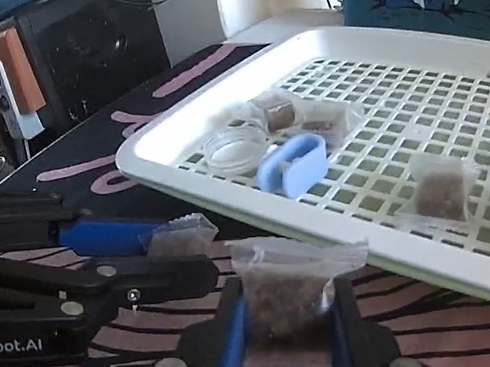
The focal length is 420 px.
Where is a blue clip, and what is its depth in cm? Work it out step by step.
Pixel: (294, 165)
Endpoints: (280, 146), (309, 189)
Span in pixels = sqrt((309 - 280)**2 + (189 - 146)**2) = 52 px
Physical span ~ 2.8 cm
Distance = focal length * physical span / span in pixels = 420 * 2.8 / 52 = 22.6 cm
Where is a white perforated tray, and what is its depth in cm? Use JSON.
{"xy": [438, 95], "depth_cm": 29.9}
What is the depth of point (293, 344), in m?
0.115
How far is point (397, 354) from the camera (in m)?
0.086
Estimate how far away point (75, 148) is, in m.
0.340
